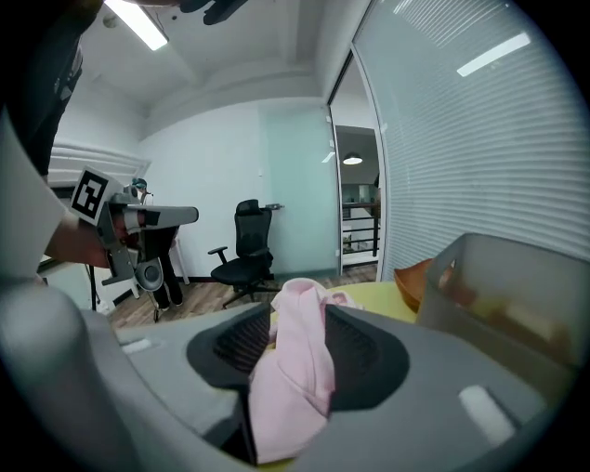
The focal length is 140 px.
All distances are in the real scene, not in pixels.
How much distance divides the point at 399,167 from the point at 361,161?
1.76 metres

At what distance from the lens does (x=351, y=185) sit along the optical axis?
2.14 meters

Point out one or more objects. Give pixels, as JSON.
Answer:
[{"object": "pink garment", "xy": [289, 389]}, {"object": "basket", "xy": [517, 296]}]

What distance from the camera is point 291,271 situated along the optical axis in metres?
1.97

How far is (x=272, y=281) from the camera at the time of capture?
1996 mm

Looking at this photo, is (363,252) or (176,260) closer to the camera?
(176,260)

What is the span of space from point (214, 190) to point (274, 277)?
1.51 m

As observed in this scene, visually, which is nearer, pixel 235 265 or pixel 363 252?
pixel 235 265

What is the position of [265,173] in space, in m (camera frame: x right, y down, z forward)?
(-0.382, -0.807, 1.690)

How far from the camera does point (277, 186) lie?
1.73 metres

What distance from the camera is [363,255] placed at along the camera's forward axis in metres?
2.36

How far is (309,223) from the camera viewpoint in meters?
1.83

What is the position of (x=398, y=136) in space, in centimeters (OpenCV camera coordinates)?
(57.6, -55.7, 57.7)

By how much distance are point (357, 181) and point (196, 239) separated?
8.964 ft

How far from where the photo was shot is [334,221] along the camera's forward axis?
1822mm

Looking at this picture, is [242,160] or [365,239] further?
[365,239]

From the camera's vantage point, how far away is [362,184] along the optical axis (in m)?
2.14

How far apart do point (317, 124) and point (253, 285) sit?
2.18 m
